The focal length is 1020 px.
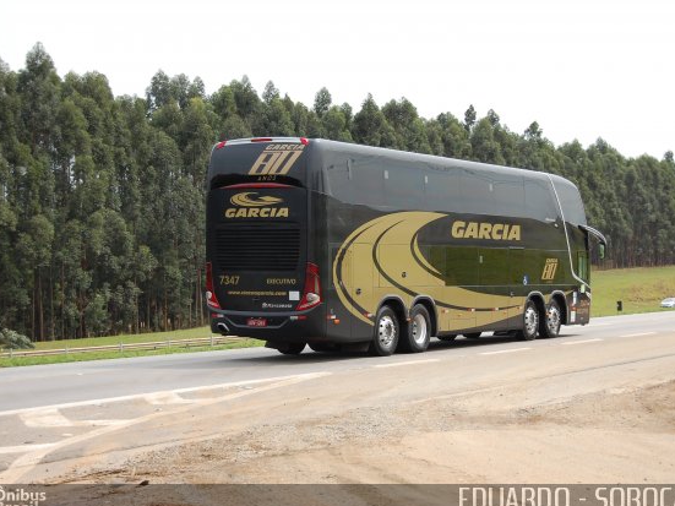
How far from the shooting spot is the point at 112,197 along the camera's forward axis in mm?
65361

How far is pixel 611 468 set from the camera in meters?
8.47

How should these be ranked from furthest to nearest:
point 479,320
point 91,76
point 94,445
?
point 91,76 → point 479,320 → point 94,445

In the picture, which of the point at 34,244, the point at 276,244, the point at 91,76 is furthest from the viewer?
the point at 91,76

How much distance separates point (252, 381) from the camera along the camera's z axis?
1626 centimetres

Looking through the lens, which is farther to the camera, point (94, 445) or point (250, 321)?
point (250, 321)

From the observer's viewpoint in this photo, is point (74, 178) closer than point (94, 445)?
No

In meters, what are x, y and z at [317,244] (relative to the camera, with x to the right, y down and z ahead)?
(-0.39, -0.17, 20.02)

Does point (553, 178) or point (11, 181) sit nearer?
point (553, 178)

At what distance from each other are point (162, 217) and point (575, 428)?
200ft

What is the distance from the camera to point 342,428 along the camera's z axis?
10.8 metres

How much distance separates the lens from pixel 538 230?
27815 mm

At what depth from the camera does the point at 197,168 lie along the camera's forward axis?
72.3m

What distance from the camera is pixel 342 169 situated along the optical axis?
20.6 m

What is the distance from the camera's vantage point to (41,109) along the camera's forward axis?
61.8 metres

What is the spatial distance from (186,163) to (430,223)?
52.0 m

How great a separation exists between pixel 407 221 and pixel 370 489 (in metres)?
15.1

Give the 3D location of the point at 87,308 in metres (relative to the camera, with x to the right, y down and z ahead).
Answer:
(-15.10, 3.33, 61.67)

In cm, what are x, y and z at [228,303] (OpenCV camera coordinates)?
(-221, 102, 2070)

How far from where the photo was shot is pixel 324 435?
1034cm

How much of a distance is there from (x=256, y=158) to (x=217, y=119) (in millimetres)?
56704

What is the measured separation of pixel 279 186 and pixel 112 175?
48.1 meters

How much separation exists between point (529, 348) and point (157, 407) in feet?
40.5
